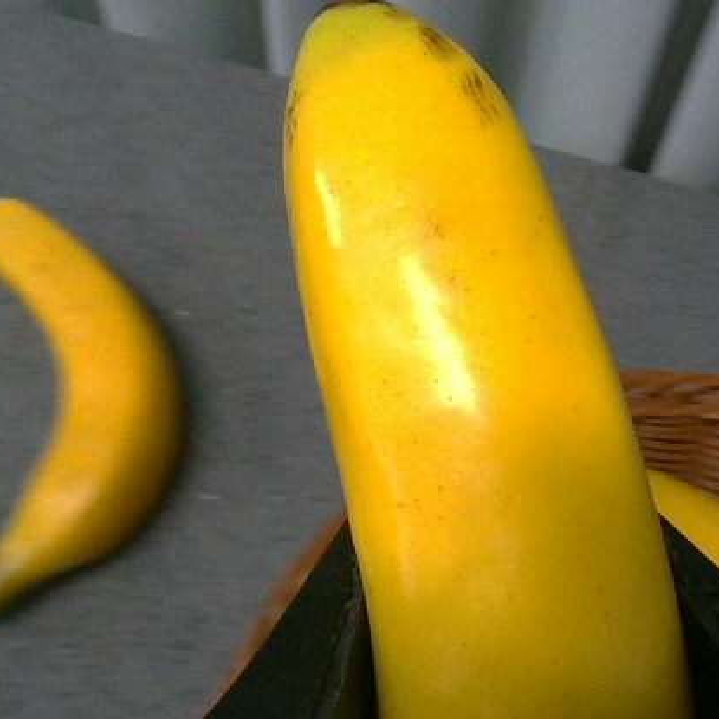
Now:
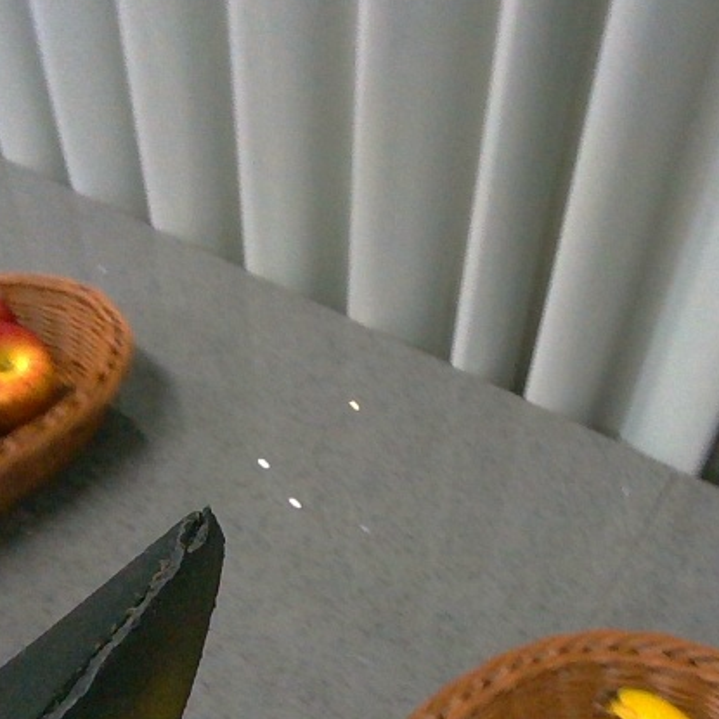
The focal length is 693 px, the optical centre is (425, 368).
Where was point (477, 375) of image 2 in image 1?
hidden
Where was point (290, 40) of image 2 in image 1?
out of view
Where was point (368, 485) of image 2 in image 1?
[182, 257]
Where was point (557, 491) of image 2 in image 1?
hidden
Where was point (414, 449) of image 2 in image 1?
[242, 196]
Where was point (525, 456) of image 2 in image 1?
hidden
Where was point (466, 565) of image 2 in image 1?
hidden
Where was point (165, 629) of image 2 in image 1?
on the gripper
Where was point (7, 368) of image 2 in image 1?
out of view
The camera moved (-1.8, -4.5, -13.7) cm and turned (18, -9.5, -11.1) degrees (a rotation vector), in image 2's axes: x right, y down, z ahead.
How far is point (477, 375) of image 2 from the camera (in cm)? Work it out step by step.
Same point in image 1: hidden, so can't triangulate
Depth ≈ 62.1 cm
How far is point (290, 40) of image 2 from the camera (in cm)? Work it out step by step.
Same point in image 1: out of view, so can't triangulate
Depth ≈ 57.5 cm
